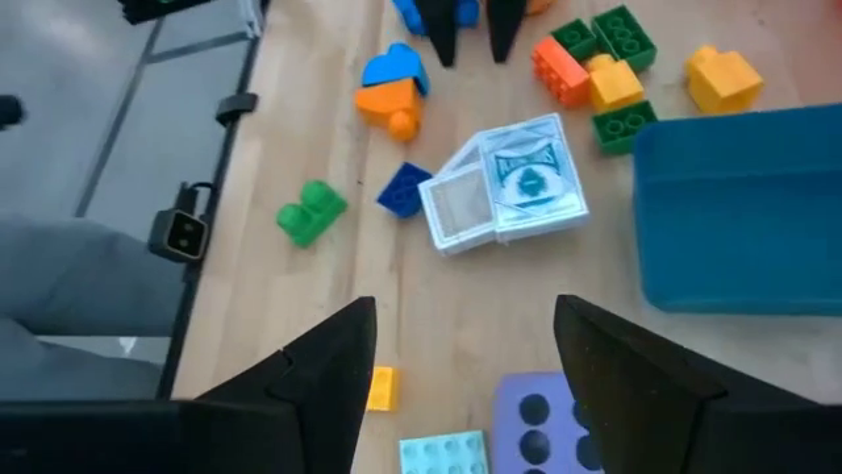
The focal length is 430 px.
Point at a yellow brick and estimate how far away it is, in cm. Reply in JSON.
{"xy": [384, 377], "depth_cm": 32.8}
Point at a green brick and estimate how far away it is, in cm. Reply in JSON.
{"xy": [619, 124], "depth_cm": 34.9}
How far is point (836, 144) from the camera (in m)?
0.284
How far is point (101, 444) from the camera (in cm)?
3.5
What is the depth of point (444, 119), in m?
0.431
